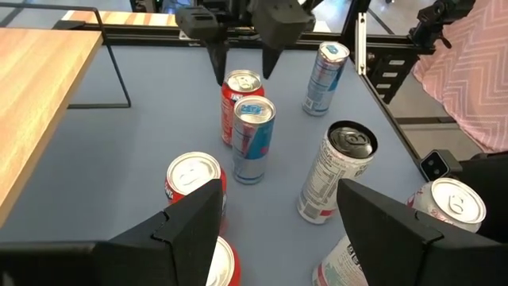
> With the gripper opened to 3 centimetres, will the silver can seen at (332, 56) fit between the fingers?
no
